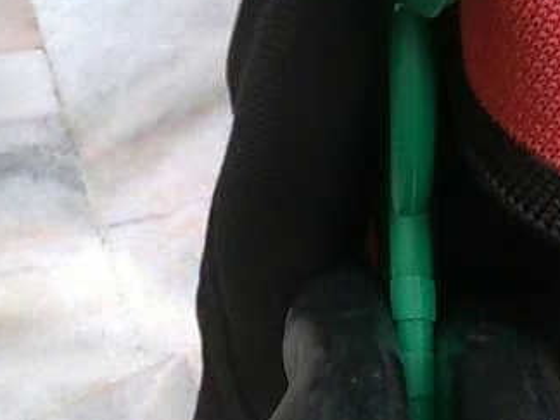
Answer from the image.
How far does point (23, 377) lie from the point of view of this shot?
a: 1234 mm b: 803 mm c: 1896 mm
b
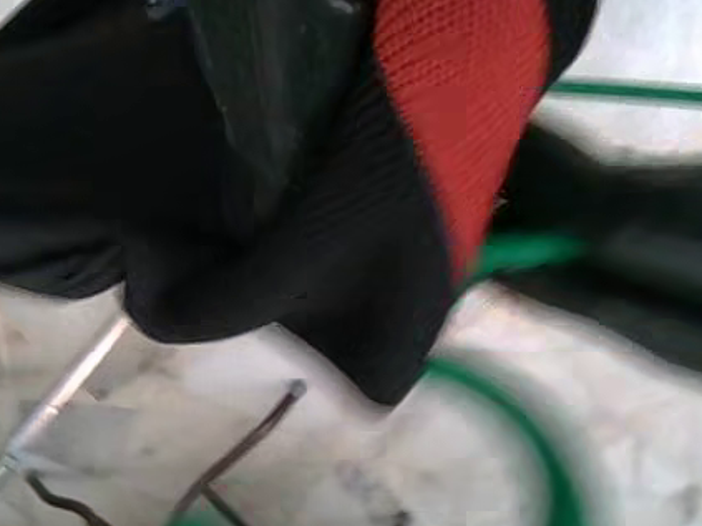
How far does point (639, 432) lie from the point of view of this shot?
a: 139 mm b: 1180 mm c: 284 mm d: 579 mm
b
